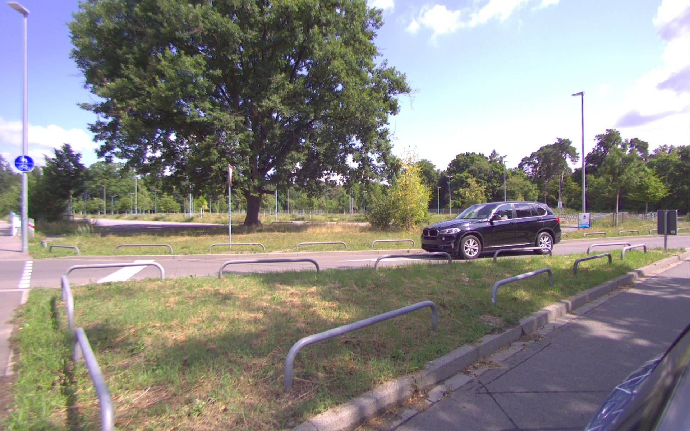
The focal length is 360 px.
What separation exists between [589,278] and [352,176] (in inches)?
836

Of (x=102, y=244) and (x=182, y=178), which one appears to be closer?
(x=102, y=244)

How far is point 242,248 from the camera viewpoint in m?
13.1

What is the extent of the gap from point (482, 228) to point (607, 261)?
3.33 meters

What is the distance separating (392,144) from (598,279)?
18314 millimetres

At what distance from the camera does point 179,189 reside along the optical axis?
32.0 meters

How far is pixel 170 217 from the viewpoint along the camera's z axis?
194 ft

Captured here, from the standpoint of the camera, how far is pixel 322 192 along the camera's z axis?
2181cm

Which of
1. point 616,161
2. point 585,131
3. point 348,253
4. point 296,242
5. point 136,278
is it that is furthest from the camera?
point 616,161

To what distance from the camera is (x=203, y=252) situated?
12.0 metres

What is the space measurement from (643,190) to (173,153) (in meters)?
40.1

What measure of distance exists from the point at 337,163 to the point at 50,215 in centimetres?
2398

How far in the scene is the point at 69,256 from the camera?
37.4ft

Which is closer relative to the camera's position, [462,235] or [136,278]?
[136,278]

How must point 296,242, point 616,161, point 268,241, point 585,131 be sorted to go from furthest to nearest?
point 616,161, point 585,131, point 268,241, point 296,242

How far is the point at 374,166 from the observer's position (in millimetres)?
25701

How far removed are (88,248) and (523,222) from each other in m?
15.5

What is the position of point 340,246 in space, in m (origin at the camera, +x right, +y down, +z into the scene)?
(0.01, 1.30, 13.80)

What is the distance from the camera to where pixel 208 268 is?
9.11 m

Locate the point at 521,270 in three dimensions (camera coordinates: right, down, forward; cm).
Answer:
(361, 114, 712)

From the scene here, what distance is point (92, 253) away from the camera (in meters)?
12.2

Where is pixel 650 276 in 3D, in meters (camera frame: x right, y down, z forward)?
(6.48, 1.30, 7.45)

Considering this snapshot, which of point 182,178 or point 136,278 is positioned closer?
point 136,278
